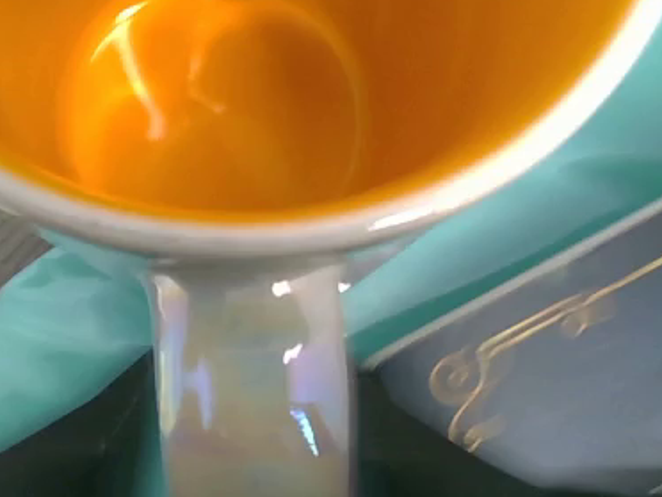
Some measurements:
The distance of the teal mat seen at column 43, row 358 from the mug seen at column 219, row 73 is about 0.082 meters.
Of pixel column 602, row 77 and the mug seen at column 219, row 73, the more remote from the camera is the mug seen at column 219, row 73.
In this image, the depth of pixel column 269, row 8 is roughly 0.167 meters.
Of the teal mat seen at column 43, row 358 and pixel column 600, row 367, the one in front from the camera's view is pixel column 600, row 367.
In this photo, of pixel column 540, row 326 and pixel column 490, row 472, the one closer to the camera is pixel column 490, row 472.
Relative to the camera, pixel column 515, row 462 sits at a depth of 0.131 meters.
